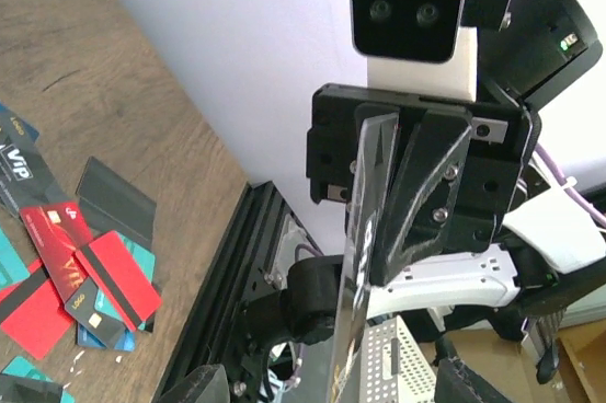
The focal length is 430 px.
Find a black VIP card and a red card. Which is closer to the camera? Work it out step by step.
Black VIP card: at (22, 180), depth ~ 34.6 cm
Red card: at (104, 258), depth ~ 38.8 cm
Compare the depths: 34.6 < 38.8
Closer to the camera: black VIP card
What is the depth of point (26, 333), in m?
0.30
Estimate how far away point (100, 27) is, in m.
0.51
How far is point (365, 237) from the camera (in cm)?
12.9
